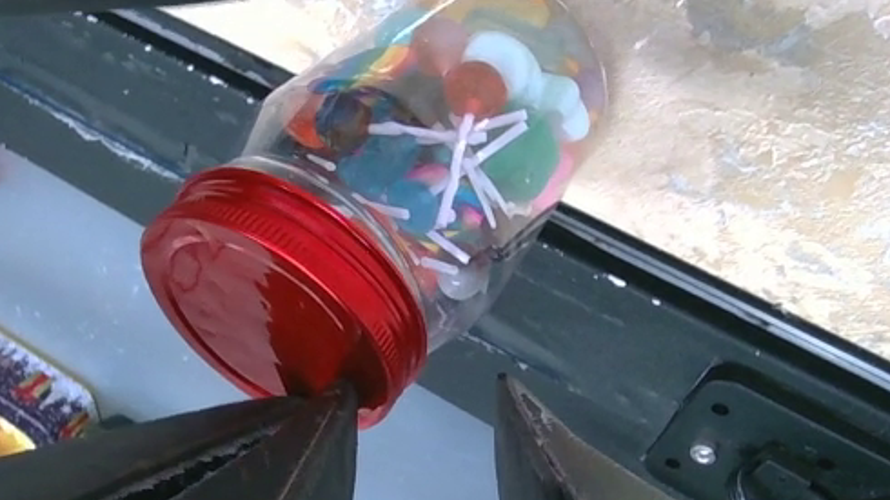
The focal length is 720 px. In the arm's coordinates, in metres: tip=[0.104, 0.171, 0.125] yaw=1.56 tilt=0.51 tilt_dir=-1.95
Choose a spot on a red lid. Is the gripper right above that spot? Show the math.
Red lid: at (275, 284)
Going straight down, the gripper lands at: (439, 356)
Offset right in the image: about -0.026 m
Offset up in the image: about 0.024 m
Image right, in the arm's axes = (cos(yaw), sin(yaw)) = (cos(1.56), sin(1.56)) = (0.011, 1.000)
Image up, in the arm's axes = (-sin(yaw), cos(yaw)) = (-1.000, 0.011)
Move = offset right * image right + offset up * image up = -0.026 * (0.011, 1.000) + 0.024 * (-1.000, 0.011) = (-0.024, -0.026) m
New position = tip + move = (0.104, 0.171) + (-0.024, -0.026) = (0.080, 0.145) m
Distance to move = sqrt((-0.024)^2 + (-0.026)^2) = 0.035 m
Lined up (within 0.02 m)? 0.035 >= 0.02, so no
